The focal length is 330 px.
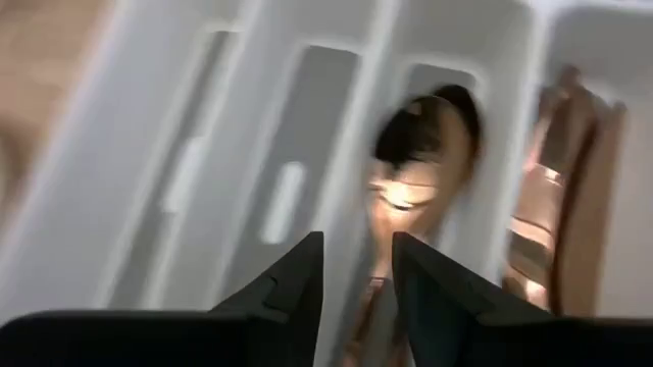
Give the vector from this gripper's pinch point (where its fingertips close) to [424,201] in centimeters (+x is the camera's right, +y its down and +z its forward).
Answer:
(2.9, -1.2, 2.4)

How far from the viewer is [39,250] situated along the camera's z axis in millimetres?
135

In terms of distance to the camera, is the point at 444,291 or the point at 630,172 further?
the point at 630,172

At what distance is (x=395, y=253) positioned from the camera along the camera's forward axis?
0.329 feet

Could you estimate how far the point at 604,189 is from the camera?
0.140 meters

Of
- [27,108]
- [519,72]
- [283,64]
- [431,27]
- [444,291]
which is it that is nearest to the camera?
[444,291]

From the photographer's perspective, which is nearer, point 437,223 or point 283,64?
point 437,223

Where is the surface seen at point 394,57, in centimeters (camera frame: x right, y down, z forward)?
(3.1, -5.9, 15.2)

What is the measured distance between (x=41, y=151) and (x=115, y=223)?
0.276 feet

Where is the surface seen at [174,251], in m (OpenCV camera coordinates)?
(-0.063, 0.027, 0.136)

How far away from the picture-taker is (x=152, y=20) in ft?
0.528

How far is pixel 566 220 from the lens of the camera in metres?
0.138

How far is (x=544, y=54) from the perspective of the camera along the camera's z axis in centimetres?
13.5

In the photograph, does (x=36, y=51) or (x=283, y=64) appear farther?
(x=36, y=51)

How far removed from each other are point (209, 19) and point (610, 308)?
0.234 m

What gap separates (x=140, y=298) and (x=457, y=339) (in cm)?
15.6

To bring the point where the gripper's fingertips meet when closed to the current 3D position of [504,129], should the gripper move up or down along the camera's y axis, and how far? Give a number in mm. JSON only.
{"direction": "up", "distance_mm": 40}

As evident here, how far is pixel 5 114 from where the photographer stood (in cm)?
20.6

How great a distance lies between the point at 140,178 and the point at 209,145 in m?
0.058

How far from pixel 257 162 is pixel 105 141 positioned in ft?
0.228

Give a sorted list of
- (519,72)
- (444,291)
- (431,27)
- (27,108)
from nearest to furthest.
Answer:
(444,291), (519,72), (431,27), (27,108)

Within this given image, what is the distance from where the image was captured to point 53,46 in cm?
21.4

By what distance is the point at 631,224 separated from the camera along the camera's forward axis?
0.130 metres

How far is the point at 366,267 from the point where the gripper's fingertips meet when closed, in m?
0.046

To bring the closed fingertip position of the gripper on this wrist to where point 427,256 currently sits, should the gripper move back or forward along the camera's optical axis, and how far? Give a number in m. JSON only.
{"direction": "back", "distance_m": 0.024}

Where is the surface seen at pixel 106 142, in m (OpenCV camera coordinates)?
(-0.102, -0.020, 0.151)
